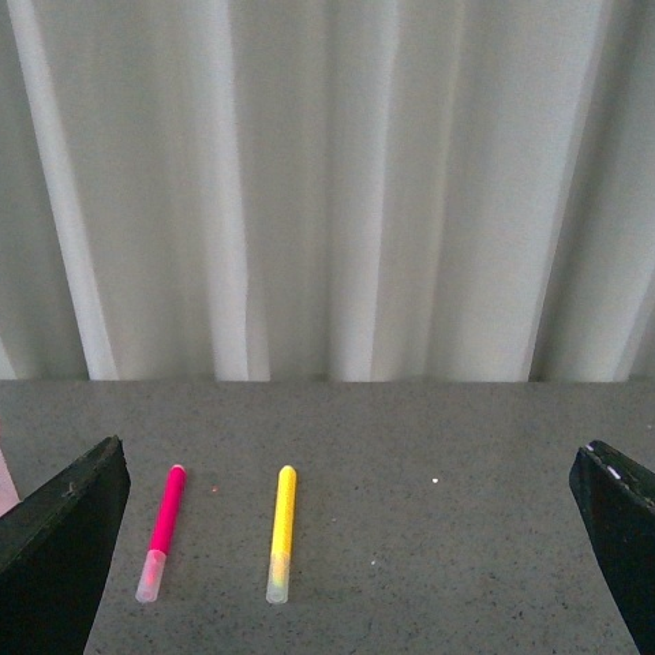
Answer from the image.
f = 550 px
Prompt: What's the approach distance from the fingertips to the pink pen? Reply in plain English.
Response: 21 cm.

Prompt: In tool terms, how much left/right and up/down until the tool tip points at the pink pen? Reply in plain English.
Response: 12 cm left and 29 cm down, then it's aligned.

